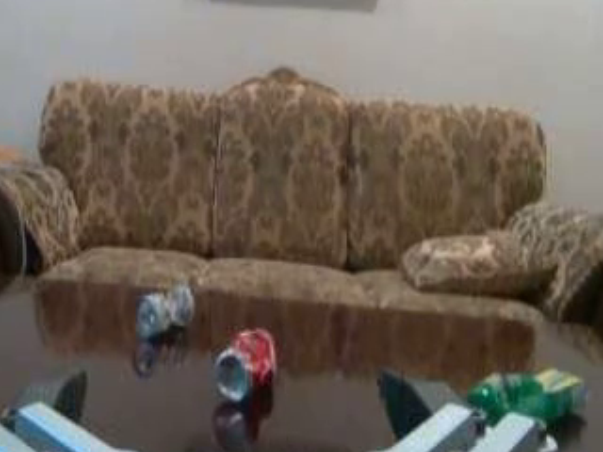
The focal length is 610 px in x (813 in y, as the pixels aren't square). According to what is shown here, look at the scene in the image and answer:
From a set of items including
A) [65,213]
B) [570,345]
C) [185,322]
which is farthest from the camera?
[65,213]

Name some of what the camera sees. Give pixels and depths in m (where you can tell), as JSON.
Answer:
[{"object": "red crushed can", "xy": [244, 362], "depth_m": 0.844}, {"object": "small silver-grey can", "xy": [161, 313], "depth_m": 1.058}, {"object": "green wrapper", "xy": [524, 394]}]

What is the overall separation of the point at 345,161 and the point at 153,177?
0.780 m

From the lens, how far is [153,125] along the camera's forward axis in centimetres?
244.9

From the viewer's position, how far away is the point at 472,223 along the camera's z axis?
8.157 feet

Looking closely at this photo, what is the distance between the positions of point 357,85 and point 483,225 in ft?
2.356

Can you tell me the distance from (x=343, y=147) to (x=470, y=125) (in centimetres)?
49.6

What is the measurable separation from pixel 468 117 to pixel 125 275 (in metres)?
1.455

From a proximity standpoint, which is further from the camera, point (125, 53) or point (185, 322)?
point (125, 53)

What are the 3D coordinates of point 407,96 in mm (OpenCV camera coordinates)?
(461, -439, 2818)

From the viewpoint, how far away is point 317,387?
960 mm

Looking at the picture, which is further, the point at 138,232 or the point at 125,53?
the point at 125,53

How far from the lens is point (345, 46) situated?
2.788 metres

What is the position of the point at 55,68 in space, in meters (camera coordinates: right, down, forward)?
(-1.145, -0.552, 2.686)

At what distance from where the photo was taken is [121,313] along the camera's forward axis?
1220 mm

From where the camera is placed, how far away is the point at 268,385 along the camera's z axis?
0.941m

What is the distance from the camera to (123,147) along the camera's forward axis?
2.422m

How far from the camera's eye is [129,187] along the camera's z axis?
2.404 metres
